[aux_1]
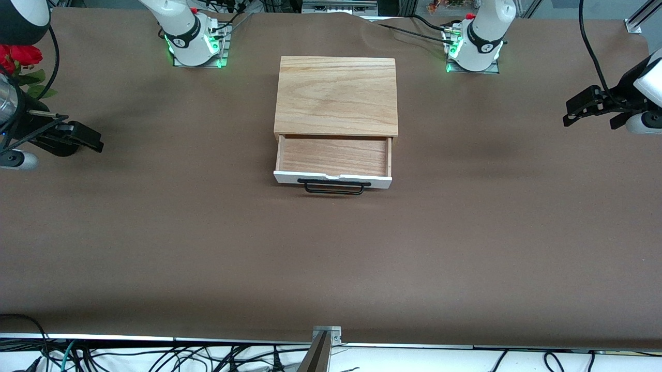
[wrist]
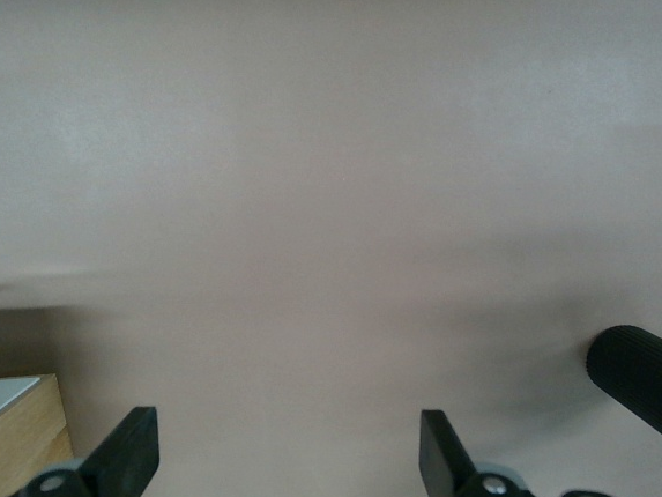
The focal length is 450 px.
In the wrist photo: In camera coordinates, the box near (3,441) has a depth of 47cm.
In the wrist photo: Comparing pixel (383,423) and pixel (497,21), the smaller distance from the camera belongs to pixel (497,21).
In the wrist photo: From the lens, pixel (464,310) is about 58cm away.
